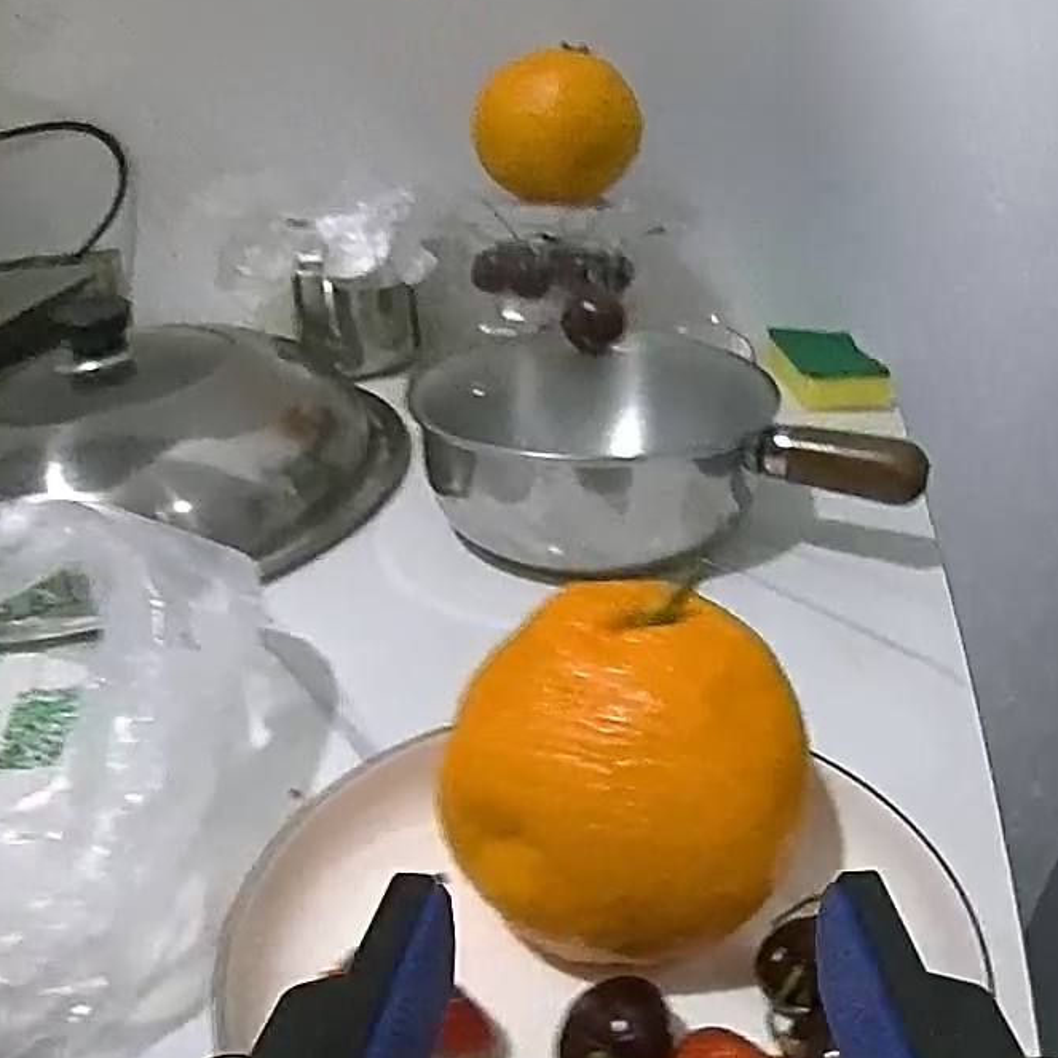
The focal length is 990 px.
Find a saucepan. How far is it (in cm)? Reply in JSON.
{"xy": [564, 460], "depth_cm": 37.8}
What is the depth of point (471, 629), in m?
0.394
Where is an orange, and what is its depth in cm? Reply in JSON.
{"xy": [626, 771], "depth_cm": 20.8}
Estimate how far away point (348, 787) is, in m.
0.266
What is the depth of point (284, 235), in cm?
56.5
